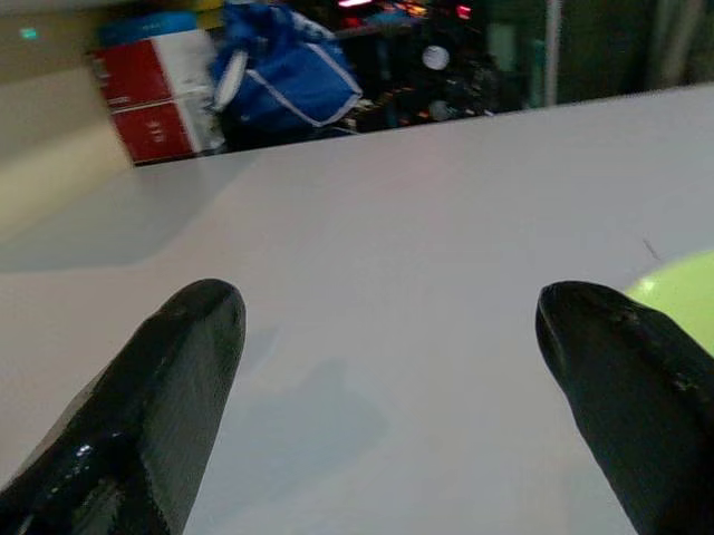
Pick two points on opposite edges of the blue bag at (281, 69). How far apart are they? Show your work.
Real size ≈ 27.7 cm
Edges: (213, 64), (350, 74)
Apparent size = sqrt((350 - 213)^2 + (74 - 64)^2) = 137 px
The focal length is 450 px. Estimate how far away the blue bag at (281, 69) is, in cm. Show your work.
Depth = focal length * real size / apparent size = 450 * 27.7 / 137 = 91.0 cm
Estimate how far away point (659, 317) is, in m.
0.075
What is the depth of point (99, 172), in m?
0.881
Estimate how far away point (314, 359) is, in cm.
30.7
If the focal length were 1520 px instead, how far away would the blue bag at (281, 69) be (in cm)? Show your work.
Depth = focal length * real size / apparent size = 1520 * 27.7 / 137 = 307.3 cm
